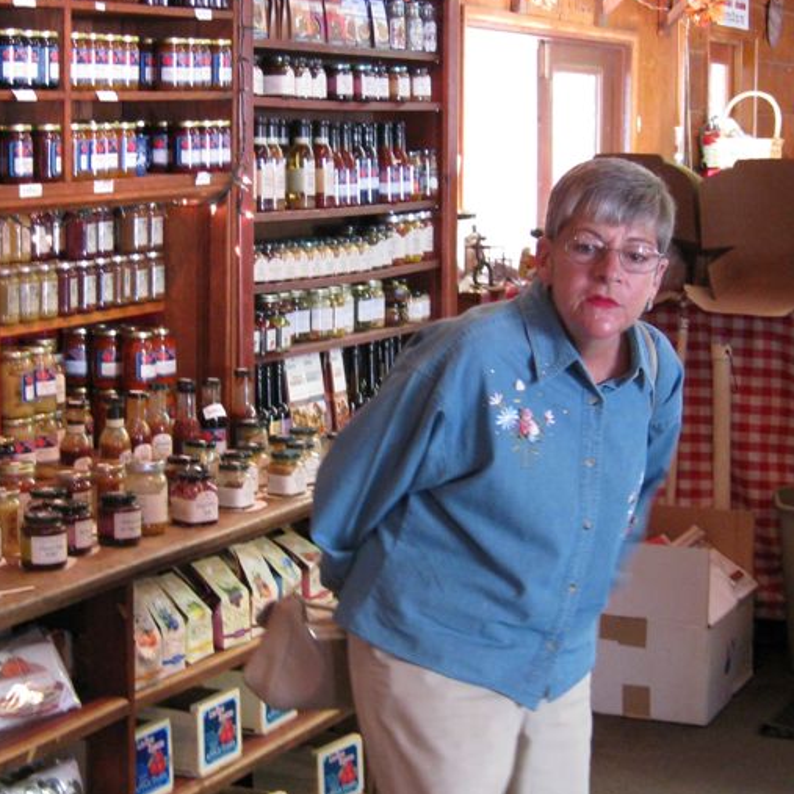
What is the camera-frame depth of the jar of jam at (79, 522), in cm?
413.7
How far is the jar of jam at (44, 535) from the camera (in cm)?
396.9
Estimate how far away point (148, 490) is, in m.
4.430
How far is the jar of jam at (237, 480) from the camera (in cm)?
470.7
